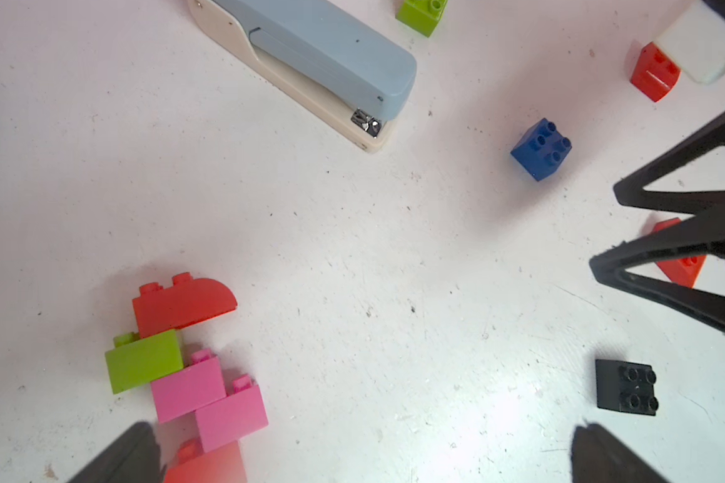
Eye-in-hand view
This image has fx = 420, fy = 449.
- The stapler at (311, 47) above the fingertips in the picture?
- Yes.
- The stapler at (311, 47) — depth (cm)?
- ~24.5 cm.
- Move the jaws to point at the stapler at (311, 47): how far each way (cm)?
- 2.8 cm to the left, then 5.7 cm up.
